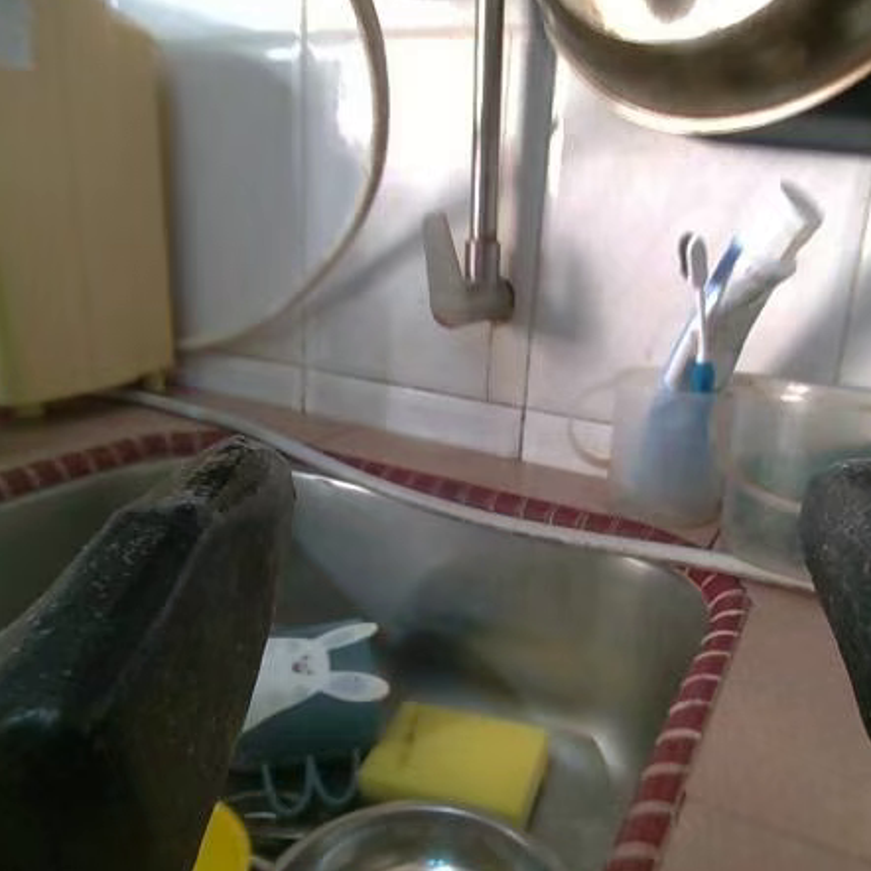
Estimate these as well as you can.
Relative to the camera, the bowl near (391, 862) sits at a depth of 0.400 metres.
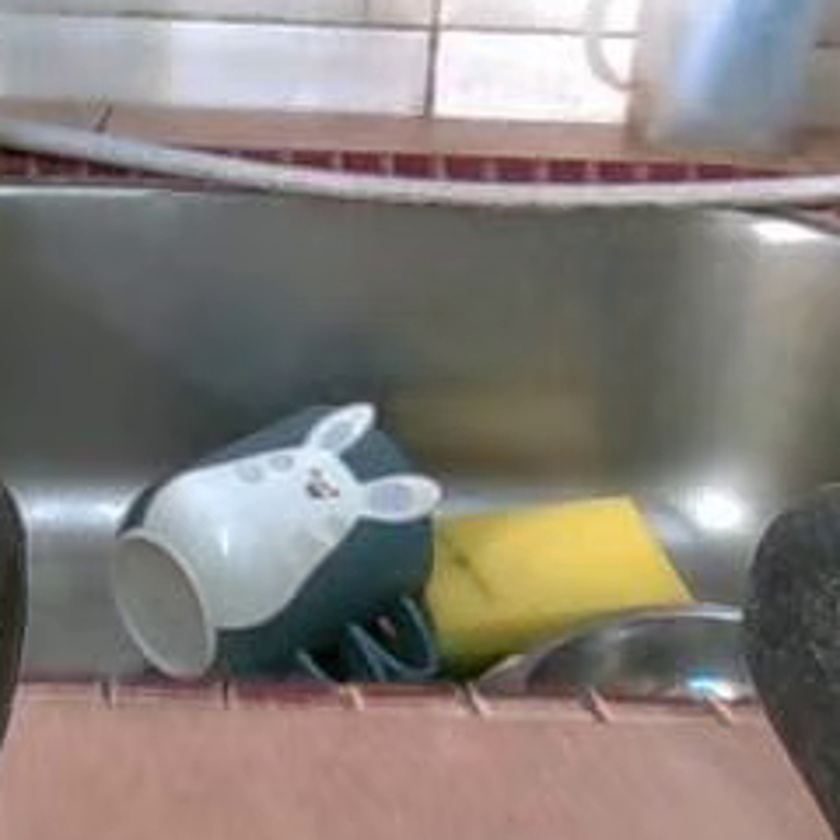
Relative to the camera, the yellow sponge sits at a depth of 0.519 metres.
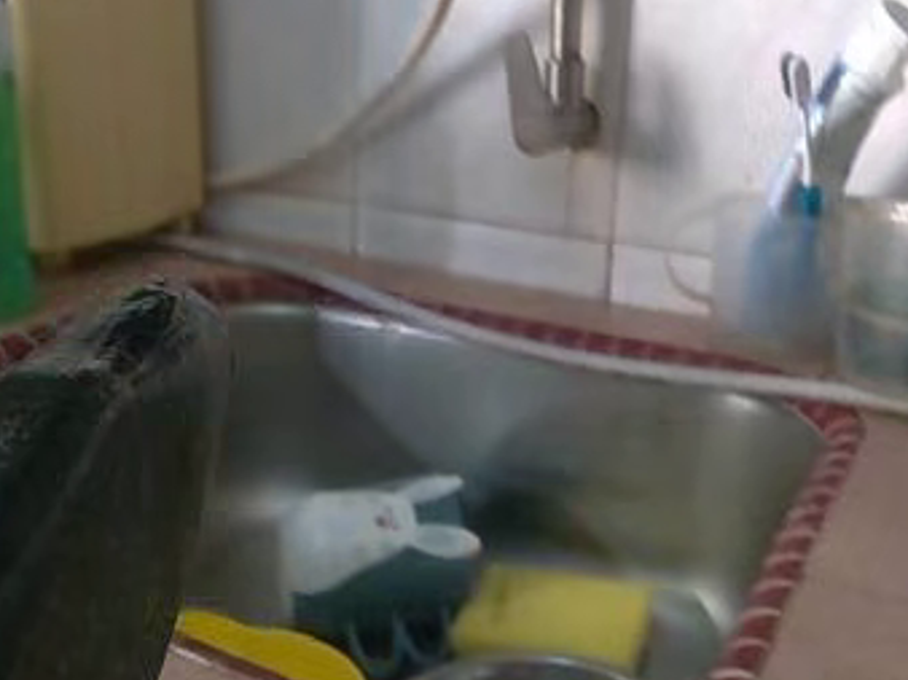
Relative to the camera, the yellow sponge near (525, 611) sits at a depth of 0.580 metres.
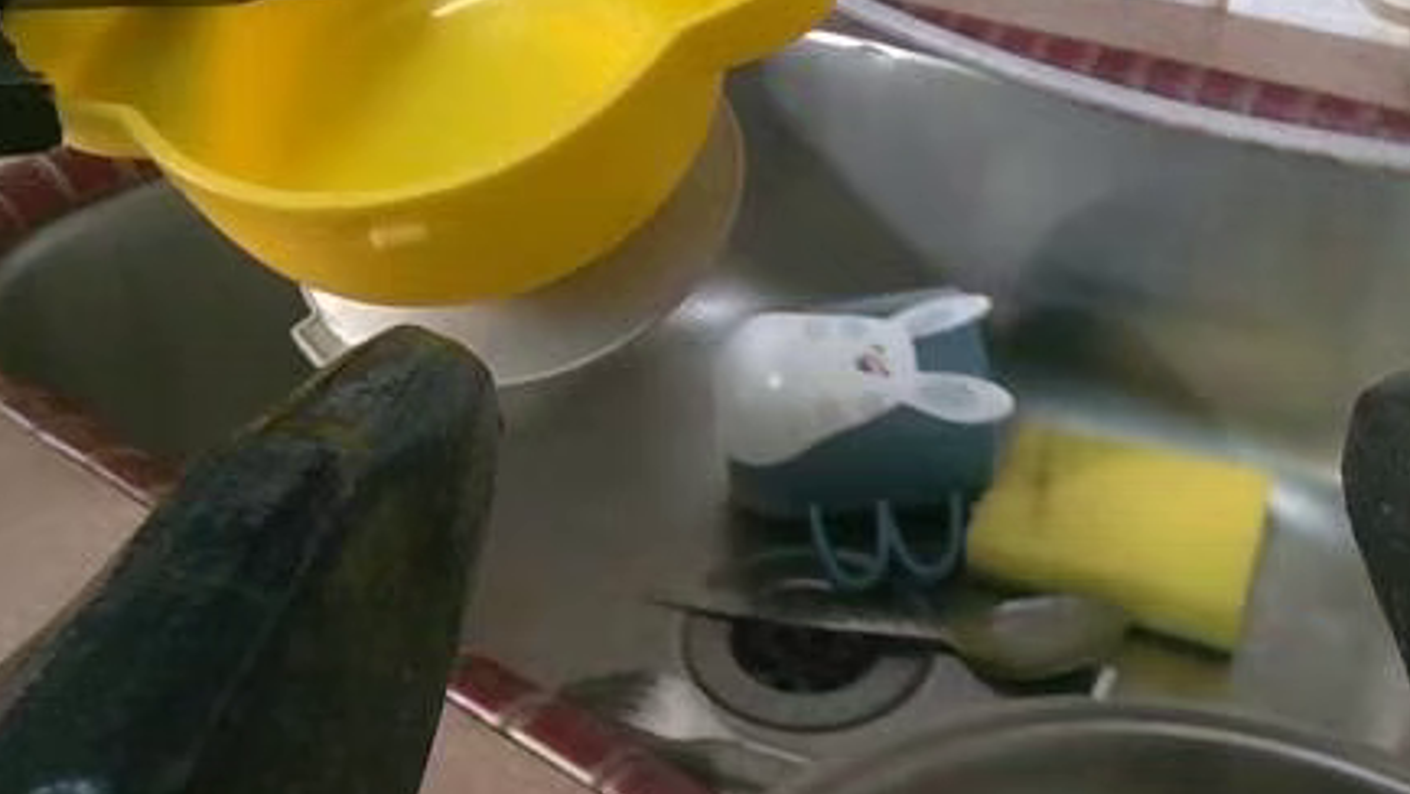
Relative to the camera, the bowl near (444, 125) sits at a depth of 0.272 metres.
